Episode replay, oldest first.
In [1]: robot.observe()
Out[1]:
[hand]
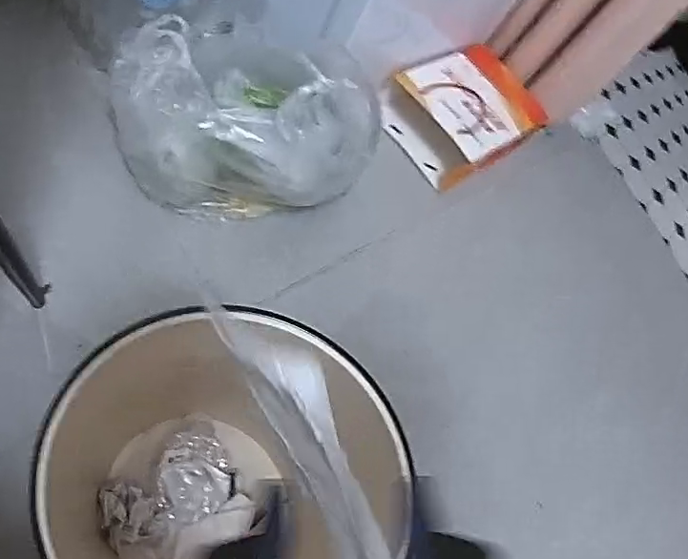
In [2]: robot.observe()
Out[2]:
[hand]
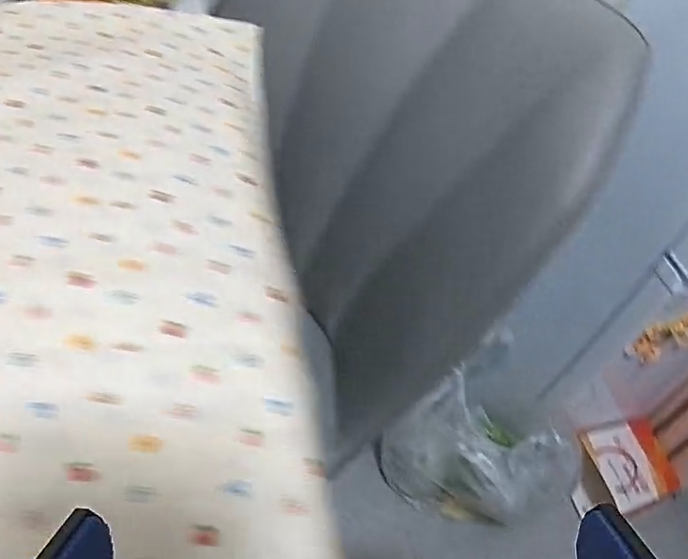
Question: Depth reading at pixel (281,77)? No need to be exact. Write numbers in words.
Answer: Six hundred thirty-one millimetres

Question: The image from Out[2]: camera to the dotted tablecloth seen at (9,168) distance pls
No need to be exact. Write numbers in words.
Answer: Two hundred sixty-two millimetres

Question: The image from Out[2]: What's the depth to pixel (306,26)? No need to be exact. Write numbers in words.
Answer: Six hundred nine millimetres

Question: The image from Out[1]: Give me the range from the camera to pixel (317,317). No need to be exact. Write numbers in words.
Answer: Eight hundred fifty-one millimetres

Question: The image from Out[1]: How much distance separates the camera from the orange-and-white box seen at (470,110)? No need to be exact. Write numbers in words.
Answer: Nine hundred eighty-six millimetres

